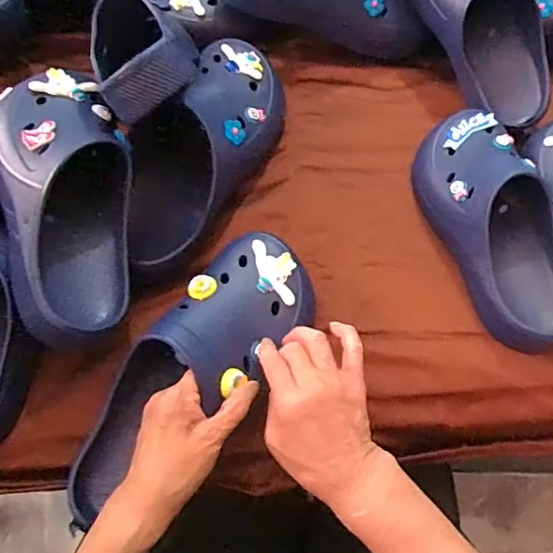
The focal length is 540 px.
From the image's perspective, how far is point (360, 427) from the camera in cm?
41.1

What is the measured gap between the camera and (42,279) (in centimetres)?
45.0

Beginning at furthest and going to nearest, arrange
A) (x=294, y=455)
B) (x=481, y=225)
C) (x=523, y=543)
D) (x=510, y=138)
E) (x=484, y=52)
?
(x=523, y=543), (x=484, y=52), (x=510, y=138), (x=481, y=225), (x=294, y=455)

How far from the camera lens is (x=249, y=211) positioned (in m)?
0.570

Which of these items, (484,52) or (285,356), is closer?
(285,356)

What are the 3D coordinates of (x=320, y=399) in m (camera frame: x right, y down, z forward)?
(0.032, 0.089, 0.397)

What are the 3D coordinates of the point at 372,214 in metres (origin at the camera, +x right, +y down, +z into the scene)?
(0.105, -0.068, 0.584)

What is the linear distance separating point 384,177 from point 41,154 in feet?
1.160

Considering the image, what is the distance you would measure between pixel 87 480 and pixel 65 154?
0.263 meters

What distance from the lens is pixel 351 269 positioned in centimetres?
54.8

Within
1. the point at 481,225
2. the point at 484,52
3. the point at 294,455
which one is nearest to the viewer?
the point at 294,455

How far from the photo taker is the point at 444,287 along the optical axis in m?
0.541

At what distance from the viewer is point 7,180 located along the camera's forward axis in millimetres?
473

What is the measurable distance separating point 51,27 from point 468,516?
1061 mm

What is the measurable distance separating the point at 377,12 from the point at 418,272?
321 mm

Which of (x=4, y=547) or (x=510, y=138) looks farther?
(x=4, y=547)

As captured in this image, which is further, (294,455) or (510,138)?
(510,138)

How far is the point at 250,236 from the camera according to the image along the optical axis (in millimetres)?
503

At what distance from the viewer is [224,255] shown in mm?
497

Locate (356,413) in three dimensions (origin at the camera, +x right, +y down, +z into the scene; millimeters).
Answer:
(60, 101, 405)

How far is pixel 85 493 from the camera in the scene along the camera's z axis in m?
0.446

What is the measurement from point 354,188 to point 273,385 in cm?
27.2

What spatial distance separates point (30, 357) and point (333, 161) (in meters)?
0.370
